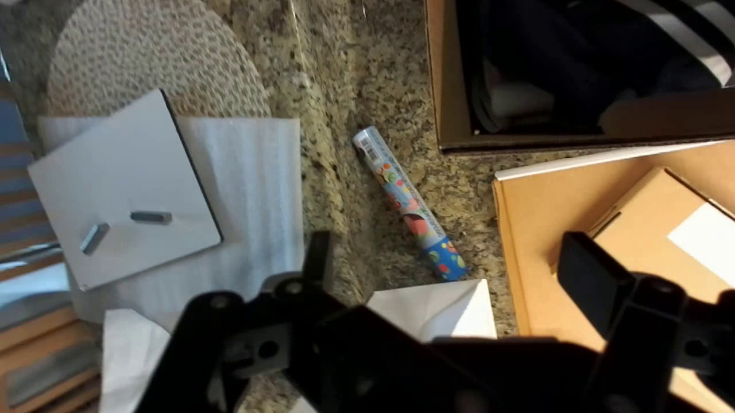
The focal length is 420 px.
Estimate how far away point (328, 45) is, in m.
0.536
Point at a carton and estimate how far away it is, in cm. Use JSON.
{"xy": [654, 229], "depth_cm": 44.9}
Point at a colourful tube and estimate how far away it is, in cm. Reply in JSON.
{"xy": [410, 203], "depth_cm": 54.0}
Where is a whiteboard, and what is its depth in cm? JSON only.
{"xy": [127, 189], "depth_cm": 57.3}
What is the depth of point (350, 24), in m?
0.551
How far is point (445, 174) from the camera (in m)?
0.543
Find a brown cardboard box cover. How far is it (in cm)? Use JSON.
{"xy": [519, 241], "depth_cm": 52.5}
